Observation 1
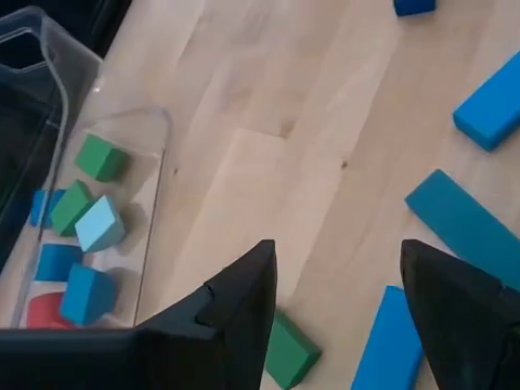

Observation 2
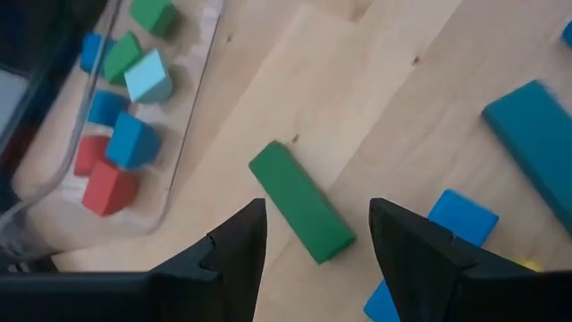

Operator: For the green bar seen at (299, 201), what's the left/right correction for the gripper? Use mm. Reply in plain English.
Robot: The arm's lateral step to align the jaws with the green bar seen at (299, 201) is 4 millimetres left.
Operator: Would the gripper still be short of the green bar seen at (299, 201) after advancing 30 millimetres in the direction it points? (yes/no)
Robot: yes
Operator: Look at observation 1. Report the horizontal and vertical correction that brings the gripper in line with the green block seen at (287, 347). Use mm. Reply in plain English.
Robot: The gripper is lined up with the green block seen at (287, 347) once it moves 18 millimetres left and 84 millimetres down.
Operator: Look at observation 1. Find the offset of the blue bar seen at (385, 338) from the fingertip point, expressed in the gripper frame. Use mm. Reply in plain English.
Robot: Relative to the jaws and in their own frame, the blue bar seen at (385, 338) is 29 millimetres right, 66 millimetres down and 39 millimetres forward.
